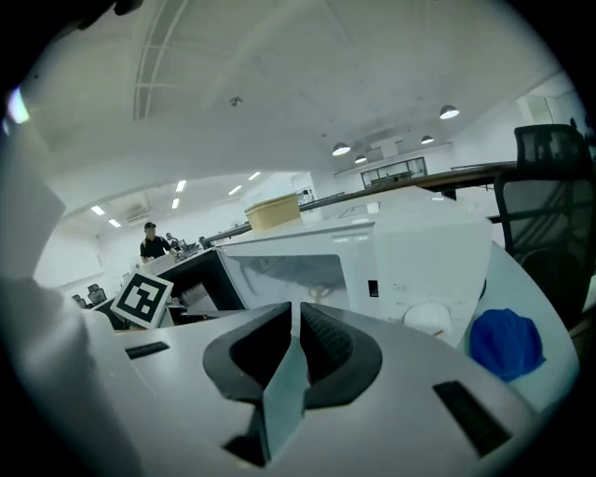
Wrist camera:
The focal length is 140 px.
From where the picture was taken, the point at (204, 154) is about 2077 millimeters away.
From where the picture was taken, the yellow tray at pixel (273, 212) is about 286 millimeters away.
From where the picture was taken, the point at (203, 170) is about 2258 millimeters away.
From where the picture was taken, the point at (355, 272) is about 138 millimeters away.
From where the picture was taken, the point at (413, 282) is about 84 millimeters away.
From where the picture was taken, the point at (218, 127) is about 1928 millimeters away.
